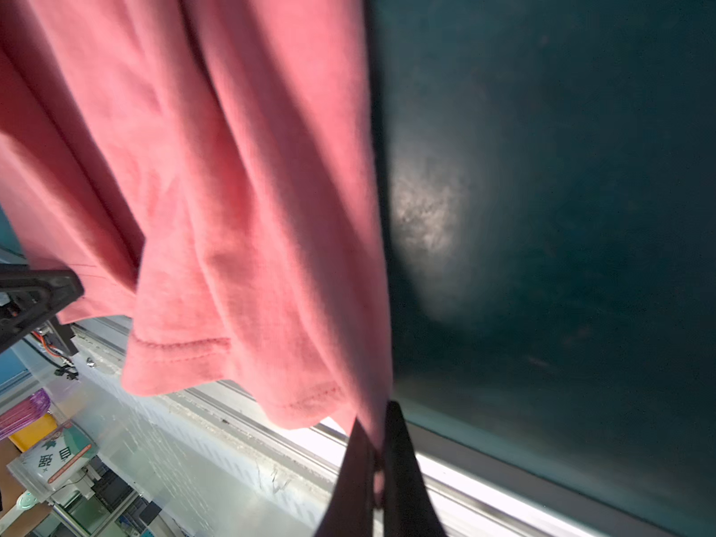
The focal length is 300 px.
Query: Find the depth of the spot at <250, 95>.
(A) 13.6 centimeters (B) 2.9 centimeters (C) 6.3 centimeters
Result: C
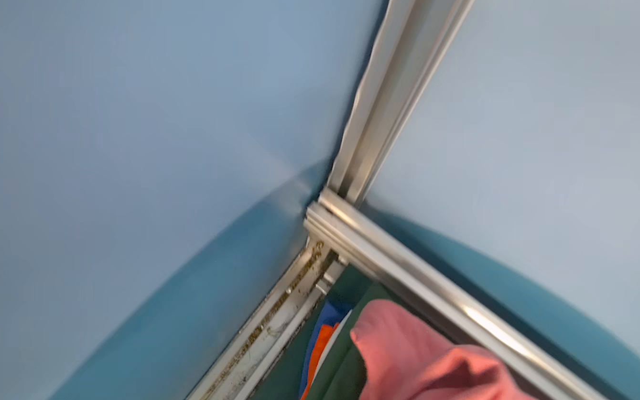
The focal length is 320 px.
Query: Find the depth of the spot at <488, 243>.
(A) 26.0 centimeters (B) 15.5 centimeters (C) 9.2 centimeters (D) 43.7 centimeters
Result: A
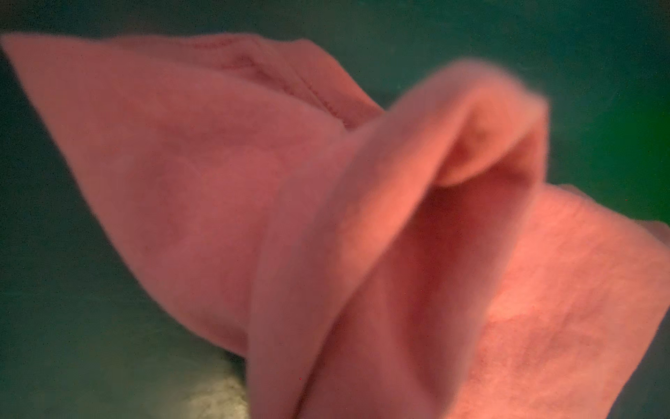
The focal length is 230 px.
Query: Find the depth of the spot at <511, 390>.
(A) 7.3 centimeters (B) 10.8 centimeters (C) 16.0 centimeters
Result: B
